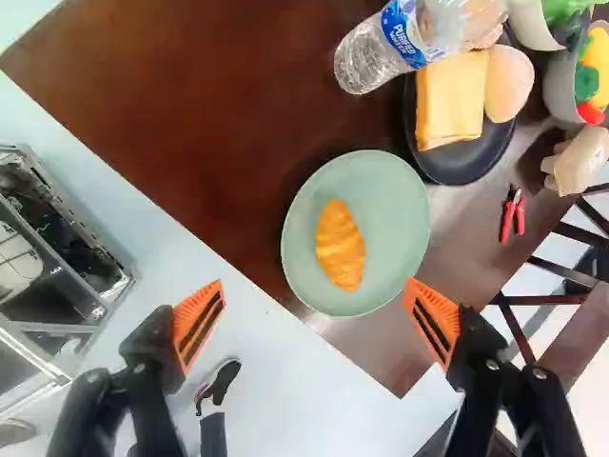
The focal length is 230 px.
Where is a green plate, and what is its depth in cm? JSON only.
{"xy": [382, 189], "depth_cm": 33.8}
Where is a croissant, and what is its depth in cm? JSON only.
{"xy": [339, 242], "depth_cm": 30.1}
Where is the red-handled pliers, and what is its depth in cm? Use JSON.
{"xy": [515, 205], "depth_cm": 46.6}
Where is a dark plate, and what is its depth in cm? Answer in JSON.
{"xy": [461, 162], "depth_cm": 38.5}
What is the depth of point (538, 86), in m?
0.410
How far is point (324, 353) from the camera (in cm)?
142.3
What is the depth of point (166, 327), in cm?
11.7
